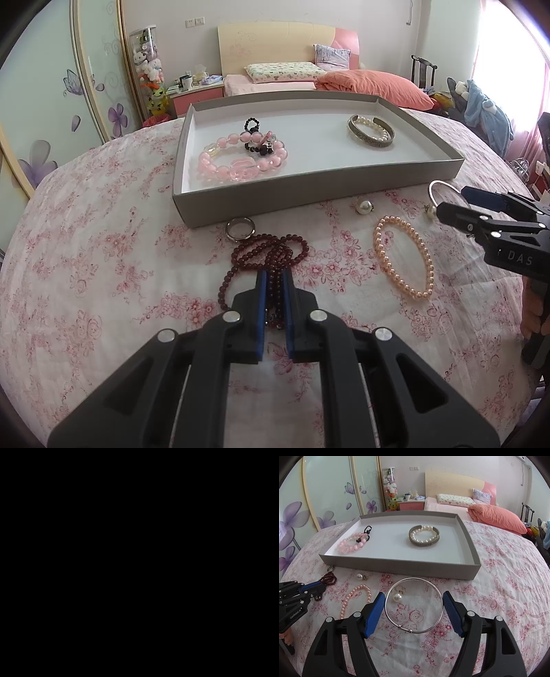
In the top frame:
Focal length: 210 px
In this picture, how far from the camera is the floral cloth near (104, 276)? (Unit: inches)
5 in
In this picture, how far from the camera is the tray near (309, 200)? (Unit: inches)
6 in
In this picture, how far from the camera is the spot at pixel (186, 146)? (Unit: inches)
8 in
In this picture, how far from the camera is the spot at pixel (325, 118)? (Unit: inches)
11 in
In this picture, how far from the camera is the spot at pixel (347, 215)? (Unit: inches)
6 in
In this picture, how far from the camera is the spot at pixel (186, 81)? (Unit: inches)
56 in
